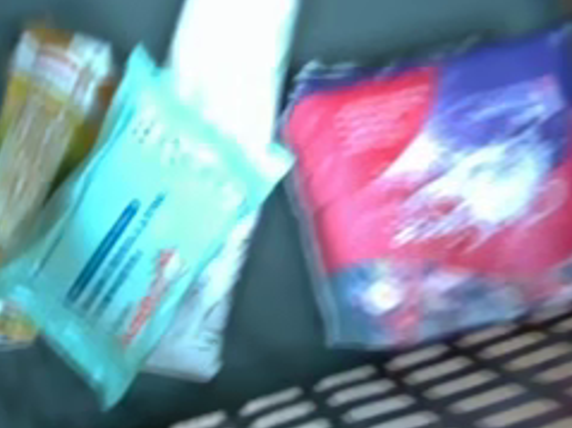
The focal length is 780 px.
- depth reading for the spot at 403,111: 0.338 meters
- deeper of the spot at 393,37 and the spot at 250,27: the spot at 393,37
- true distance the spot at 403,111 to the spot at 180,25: 0.105 meters
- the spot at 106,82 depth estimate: 0.350 meters
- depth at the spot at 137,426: 0.358 meters
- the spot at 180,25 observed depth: 0.346 meters
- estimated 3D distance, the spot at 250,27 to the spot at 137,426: 0.190 meters
